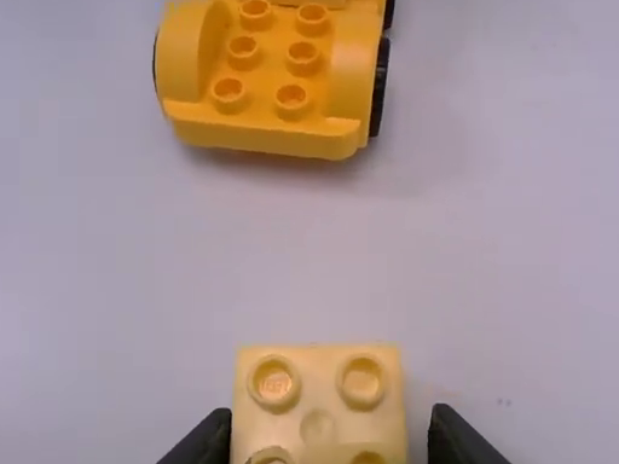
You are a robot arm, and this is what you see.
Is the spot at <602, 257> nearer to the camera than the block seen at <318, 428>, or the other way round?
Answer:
the block seen at <318, 428>
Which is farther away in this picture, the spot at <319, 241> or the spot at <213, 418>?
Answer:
the spot at <319, 241>
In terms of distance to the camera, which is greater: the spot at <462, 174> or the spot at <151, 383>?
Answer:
the spot at <462, 174>
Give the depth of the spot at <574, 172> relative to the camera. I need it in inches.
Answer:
5.3 inches
